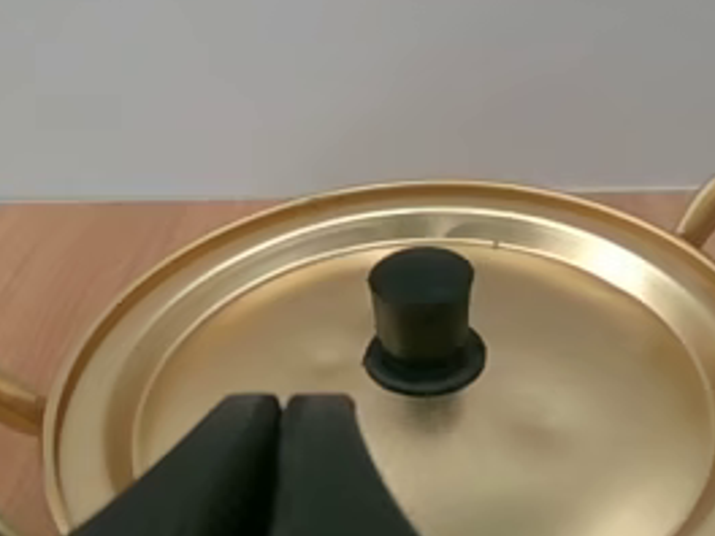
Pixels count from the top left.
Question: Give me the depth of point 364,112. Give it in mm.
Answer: ~432 millimetres

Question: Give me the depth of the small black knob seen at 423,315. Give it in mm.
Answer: ~219 millimetres

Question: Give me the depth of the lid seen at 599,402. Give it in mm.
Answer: ~222 millimetres

